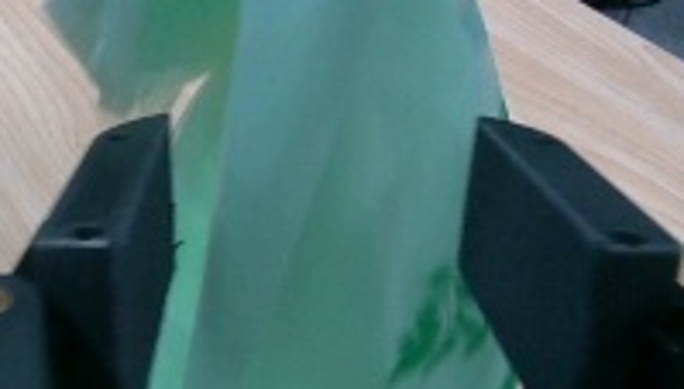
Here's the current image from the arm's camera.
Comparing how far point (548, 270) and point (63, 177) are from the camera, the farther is point (63, 177).
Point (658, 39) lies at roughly 1688 mm from the camera.
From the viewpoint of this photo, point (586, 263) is 77 mm away.
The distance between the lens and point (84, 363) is 71 mm.
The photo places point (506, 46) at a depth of 527 mm.
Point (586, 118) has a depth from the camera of 483 mm.
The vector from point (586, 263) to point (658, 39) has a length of 1772 mm.
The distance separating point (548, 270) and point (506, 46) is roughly 465 mm.
